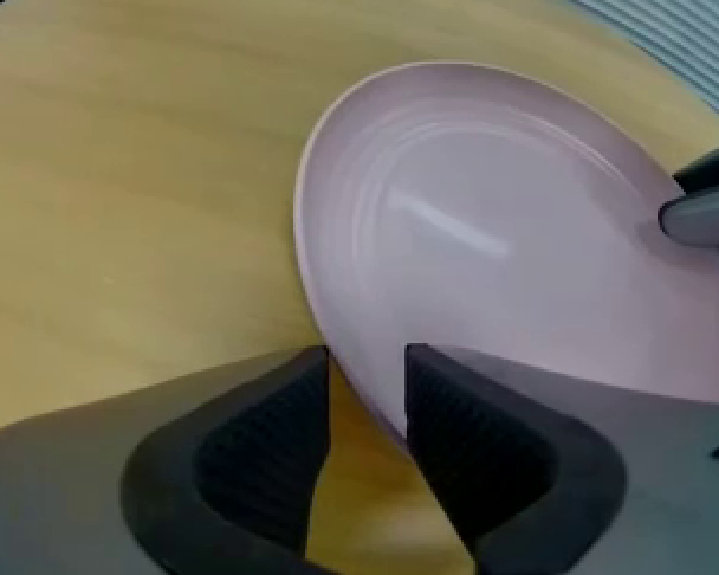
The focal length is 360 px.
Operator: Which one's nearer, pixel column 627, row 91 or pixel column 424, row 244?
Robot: pixel column 424, row 244
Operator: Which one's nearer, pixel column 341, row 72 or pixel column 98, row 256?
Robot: pixel column 98, row 256
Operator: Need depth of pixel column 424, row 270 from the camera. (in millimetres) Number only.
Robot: 157
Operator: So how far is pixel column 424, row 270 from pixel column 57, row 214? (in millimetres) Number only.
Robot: 186
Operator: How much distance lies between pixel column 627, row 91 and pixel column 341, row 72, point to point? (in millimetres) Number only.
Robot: 373
